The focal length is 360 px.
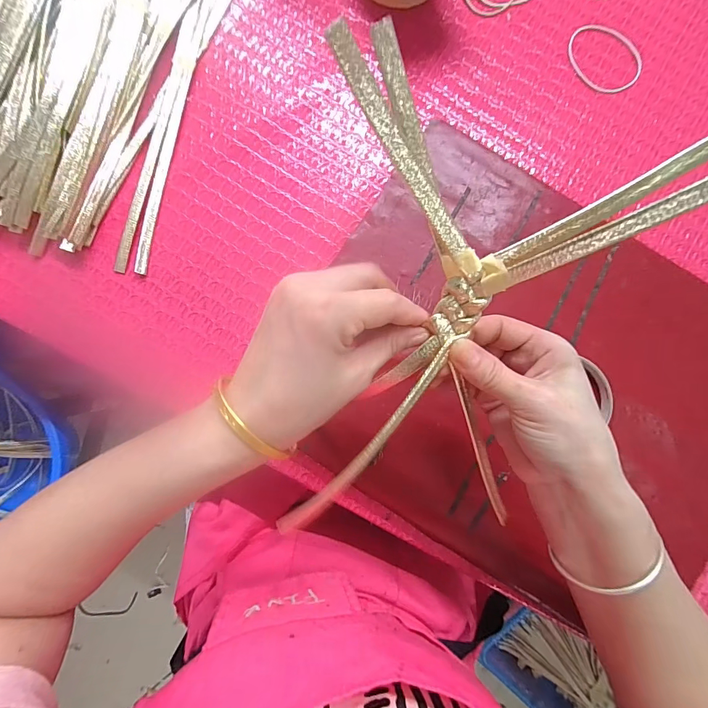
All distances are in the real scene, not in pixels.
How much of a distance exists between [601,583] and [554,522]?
0.143ft

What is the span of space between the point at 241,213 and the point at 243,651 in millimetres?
327

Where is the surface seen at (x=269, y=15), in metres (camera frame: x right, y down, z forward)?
(-0.080, -0.321, 0.345)

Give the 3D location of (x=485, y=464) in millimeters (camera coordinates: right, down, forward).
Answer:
(85, 71, 235)

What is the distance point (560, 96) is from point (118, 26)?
40.3cm

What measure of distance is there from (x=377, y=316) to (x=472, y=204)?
21.0 centimetres

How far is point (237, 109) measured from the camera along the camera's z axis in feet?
1.107

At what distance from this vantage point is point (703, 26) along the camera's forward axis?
358 millimetres

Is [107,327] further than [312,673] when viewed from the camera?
Yes

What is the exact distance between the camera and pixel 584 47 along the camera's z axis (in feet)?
1.149

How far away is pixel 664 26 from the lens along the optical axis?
0.357 meters

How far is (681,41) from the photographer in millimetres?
355

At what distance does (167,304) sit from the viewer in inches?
12.82

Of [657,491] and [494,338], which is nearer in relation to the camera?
[494,338]

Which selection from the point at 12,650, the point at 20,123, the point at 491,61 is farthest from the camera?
the point at 491,61

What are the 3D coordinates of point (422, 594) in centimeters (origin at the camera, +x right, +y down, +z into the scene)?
(6.4, 22.6, 34.3)

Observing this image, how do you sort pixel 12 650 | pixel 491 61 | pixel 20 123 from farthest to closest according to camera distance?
1. pixel 491 61
2. pixel 20 123
3. pixel 12 650

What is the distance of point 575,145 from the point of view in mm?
344

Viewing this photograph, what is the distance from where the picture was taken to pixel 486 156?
0.319 metres

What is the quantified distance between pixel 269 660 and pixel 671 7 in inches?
25.37

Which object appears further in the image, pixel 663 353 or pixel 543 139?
pixel 543 139

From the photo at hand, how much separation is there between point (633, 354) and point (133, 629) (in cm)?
147.6

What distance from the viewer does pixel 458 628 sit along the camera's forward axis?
331 mm
